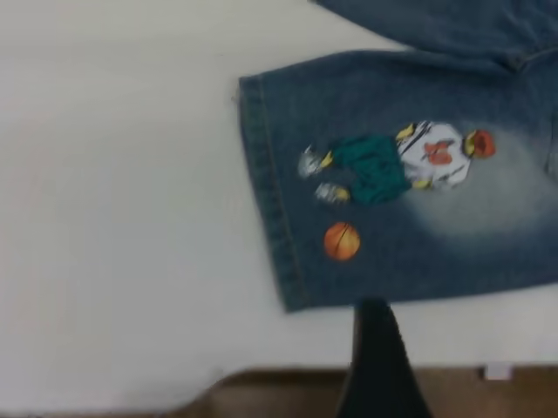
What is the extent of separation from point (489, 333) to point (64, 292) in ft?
0.865

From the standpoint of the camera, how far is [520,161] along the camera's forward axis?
1.183 feet

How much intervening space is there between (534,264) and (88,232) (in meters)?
0.282

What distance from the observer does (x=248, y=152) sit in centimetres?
34.9

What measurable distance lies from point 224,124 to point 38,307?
16.1 centimetres

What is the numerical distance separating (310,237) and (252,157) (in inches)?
2.55

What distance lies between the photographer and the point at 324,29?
0.368 metres

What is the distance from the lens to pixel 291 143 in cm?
34.8

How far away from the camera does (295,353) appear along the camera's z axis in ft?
1.079

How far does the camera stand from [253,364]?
326 mm

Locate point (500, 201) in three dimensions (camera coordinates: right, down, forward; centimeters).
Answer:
(14.1, -0.9, 35.2)

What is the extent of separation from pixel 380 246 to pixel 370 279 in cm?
2.2

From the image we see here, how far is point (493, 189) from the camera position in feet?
1.159

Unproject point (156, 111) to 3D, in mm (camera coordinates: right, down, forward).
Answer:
(-84, -68, 351)

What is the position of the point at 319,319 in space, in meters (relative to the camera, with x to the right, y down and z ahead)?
(0.021, 0.065, 0.334)

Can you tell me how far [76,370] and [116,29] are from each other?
21.9cm

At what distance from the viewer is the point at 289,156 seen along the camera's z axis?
0.347 metres

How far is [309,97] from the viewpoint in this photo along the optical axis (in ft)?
1.158
